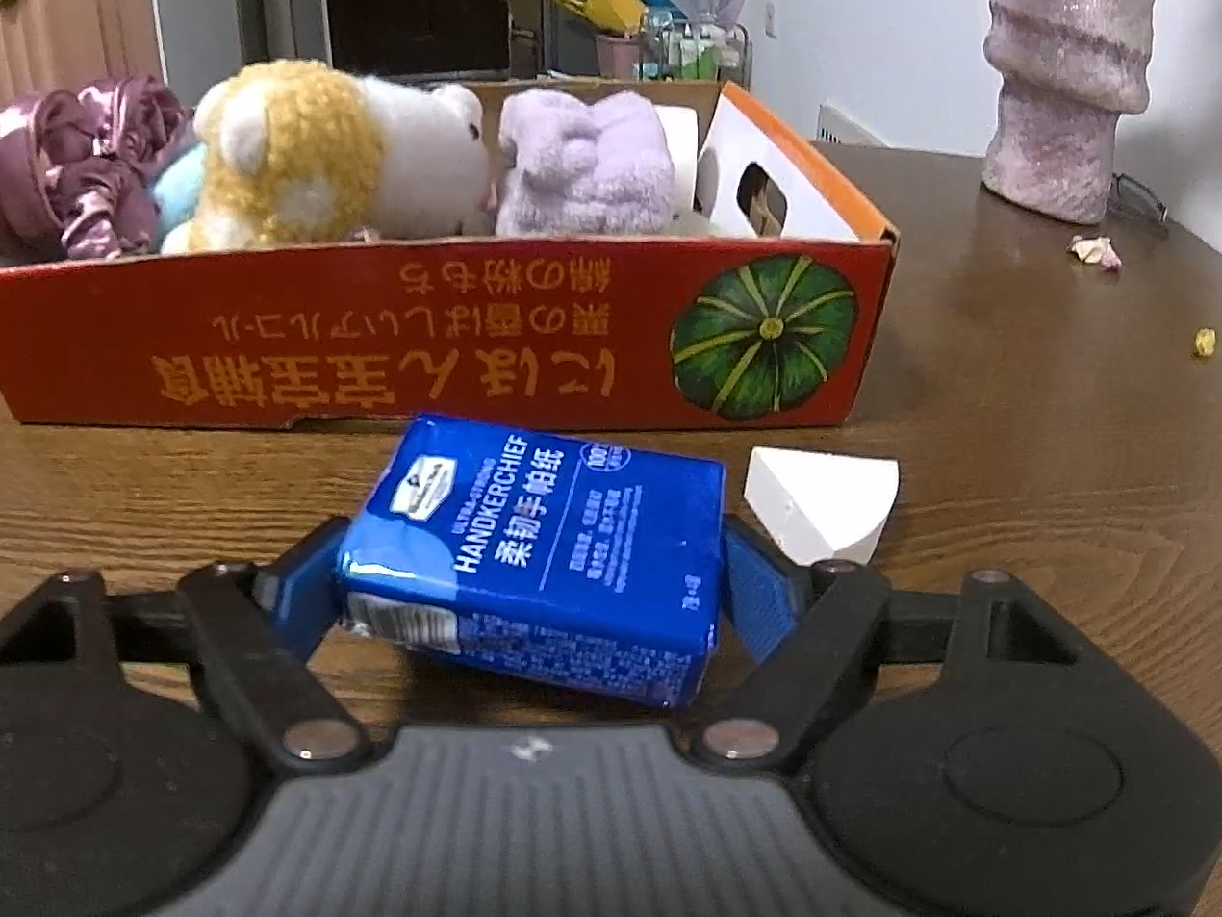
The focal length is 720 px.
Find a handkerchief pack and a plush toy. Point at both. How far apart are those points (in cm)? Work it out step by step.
Handkerchief pack: at (541, 531), depth ≈ 12.6 cm
Plush toy: at (331, 156), depth ≈ 20.9 cm
Difference across the image ≈ 11.3 cm
Depth difference = 20.9 − 12.6 = 8.3 cm
Distance = √(difference across the image² + depth difference²) = √(11.3² + 8.3²) = 14.0 cm
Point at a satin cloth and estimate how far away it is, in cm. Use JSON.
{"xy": [69, 156], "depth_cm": 22.0}
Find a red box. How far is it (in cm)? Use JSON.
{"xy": [340, 340], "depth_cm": 21.2}
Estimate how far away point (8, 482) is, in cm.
21.1
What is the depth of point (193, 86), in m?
2.595
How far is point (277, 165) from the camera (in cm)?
19.9
